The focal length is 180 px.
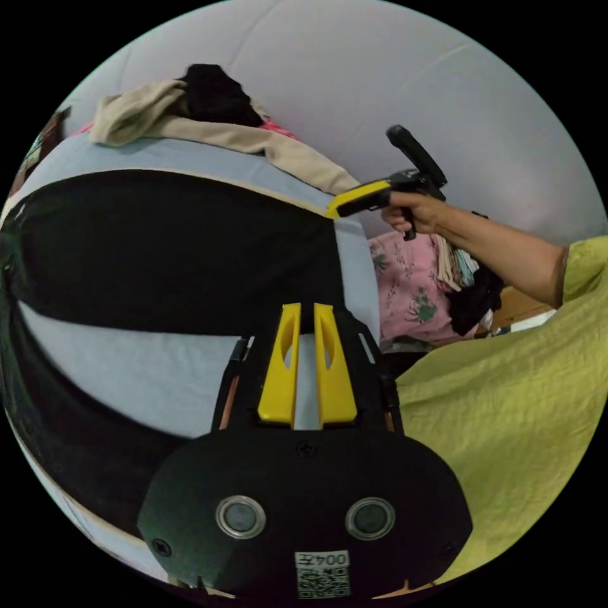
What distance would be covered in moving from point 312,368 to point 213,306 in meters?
0.178

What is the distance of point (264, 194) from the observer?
0.324m

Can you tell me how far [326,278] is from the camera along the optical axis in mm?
354

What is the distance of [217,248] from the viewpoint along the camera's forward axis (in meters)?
0.253

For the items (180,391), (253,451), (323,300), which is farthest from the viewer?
(323,300)

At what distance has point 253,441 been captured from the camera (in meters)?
0.046

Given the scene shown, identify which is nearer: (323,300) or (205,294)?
(205,294)

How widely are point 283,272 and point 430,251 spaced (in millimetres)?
765

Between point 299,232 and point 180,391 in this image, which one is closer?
point 180,391

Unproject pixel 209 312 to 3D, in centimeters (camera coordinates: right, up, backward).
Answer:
(-13.8, -0.6, -22.8)

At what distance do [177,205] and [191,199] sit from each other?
3.0cm

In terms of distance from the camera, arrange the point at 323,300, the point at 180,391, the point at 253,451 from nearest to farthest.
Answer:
the point at 253,451, the point at 180,391, the point at 323,300

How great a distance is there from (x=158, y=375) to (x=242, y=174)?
0.427 m

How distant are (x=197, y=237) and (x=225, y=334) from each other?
16.0cm

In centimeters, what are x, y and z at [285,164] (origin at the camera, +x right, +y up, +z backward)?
(-6.1, 39.3, -39.1)

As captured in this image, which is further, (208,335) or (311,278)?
(311,278)

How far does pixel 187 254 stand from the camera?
226 millimetres

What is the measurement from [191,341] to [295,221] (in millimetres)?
297

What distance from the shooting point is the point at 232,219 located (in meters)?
0.277

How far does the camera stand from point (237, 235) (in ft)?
0.904

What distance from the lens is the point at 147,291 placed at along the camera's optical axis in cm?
18.7

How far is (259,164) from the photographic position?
0.365m

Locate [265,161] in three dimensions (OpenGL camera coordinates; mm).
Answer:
(-117, 403, -381)
